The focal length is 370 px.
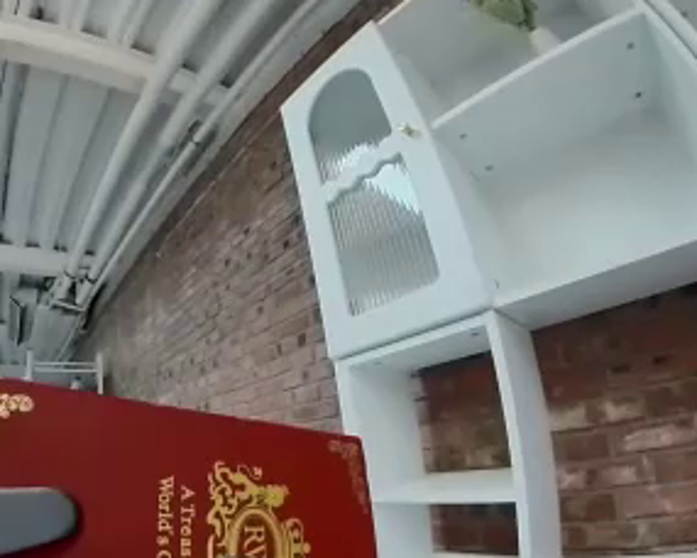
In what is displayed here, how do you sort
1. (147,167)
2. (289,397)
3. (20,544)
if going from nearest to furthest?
(20,544) → (289,397) → (147,167)

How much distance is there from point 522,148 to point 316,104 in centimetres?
43.7

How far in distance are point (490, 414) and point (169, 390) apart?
5.272 ft

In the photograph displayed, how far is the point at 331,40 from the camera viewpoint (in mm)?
1403

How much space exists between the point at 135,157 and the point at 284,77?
99.1 centimetres

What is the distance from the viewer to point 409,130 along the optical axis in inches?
25.94

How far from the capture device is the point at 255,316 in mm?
1364

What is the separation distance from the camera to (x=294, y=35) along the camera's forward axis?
1.421 meters

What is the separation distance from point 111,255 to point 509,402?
8.294 ft

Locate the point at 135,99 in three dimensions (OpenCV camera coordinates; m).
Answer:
(-1.050, -1.023, 1.740)

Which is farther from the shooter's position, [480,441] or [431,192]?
[480,441]

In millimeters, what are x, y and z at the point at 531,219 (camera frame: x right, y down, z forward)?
(364, -127, 758)

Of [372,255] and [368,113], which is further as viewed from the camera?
[368,113]

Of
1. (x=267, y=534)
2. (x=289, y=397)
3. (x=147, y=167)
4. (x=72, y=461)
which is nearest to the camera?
(x=72, y=461)

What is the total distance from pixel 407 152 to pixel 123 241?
2092 mm

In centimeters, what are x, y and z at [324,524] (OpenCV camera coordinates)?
(-0.8, 16.0, 21.0)

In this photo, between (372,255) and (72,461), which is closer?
(72,461)

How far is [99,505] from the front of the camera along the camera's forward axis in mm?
124

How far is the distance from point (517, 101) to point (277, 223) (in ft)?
3.085

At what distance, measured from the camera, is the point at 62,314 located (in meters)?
2.658

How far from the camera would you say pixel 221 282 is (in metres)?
1.569

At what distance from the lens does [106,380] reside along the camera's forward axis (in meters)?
2.543

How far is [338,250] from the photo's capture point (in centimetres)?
72.6
